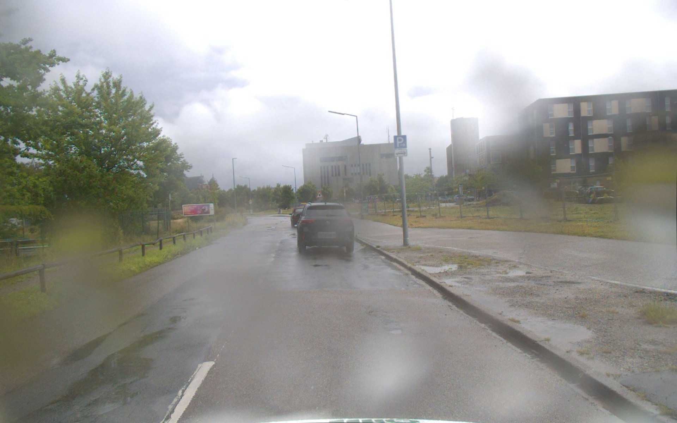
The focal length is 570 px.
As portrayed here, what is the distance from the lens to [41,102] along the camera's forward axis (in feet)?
55.4

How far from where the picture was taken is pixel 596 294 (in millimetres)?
7942

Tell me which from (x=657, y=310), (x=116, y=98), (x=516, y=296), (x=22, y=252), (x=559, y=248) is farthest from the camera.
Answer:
(x=116, y=98)

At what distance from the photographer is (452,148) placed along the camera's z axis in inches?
719

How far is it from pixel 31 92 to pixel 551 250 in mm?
15087

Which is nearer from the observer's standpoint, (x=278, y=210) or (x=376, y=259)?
(x=376, y=259)

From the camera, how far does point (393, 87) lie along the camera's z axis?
18.3 metres

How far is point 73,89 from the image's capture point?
32716 millimetres

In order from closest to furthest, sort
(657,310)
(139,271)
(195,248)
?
(657,310)
(139,271)
(195,248)

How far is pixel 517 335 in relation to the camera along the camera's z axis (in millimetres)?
6388

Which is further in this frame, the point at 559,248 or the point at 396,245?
the point at 396,245

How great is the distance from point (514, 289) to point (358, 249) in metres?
8.58

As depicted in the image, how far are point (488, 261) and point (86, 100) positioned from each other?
88.4ft

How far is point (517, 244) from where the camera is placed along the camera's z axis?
599 inches

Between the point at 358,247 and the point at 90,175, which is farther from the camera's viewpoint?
the point at 90,175

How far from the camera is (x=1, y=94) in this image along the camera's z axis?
1657 cm

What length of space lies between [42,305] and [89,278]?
2.97 metres

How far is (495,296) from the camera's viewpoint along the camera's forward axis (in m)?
8.58

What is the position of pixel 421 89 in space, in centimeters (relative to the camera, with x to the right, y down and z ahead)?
(247, -361, 1812)

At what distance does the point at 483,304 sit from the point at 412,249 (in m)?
8.50

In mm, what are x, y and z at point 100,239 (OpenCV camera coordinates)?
(-9390, 1168, 21922)

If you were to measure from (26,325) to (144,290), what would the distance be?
229 centimetres

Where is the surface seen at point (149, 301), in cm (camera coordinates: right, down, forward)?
(-312, 144, 916)
